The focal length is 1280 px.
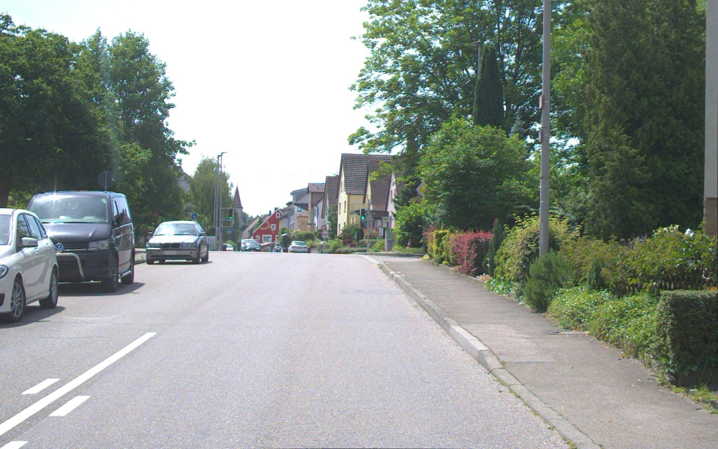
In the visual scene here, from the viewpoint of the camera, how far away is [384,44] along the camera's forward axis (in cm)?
6664

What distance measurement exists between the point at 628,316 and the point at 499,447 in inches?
232

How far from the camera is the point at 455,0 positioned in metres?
62.2

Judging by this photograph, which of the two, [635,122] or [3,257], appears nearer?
[3,257]

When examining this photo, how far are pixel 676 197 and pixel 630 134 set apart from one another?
8.75 feet

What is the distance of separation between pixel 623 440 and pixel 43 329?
31.9 ft

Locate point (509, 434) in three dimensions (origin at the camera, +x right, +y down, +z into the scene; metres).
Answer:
(1.04, 1.45, 8.70)

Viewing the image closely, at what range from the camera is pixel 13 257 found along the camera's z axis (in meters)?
17.3

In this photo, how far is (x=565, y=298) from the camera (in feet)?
58.1

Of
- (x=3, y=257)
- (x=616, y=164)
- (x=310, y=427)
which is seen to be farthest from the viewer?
(x=616, y=164)

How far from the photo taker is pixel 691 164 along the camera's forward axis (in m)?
43.9

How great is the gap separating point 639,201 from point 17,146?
25603mm

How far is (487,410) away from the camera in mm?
9819

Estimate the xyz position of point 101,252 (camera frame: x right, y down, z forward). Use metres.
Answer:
(-4.74, 0.61, 23.76)

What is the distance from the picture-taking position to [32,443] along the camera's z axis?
8053 mm

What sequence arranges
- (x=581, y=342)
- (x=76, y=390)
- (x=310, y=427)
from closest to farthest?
(x=310, y=427), (x=76, y=390), (x=581, y=342)

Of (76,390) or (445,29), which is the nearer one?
(76,390)

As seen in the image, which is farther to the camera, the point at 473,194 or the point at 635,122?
the point at 635,122

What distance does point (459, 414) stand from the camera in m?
9.65

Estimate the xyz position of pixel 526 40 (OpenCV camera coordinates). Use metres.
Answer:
(8.34, -8.75, 62.81)

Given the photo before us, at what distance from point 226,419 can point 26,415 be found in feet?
4.78

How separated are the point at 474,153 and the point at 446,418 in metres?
28.9

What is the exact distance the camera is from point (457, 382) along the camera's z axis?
11585mm
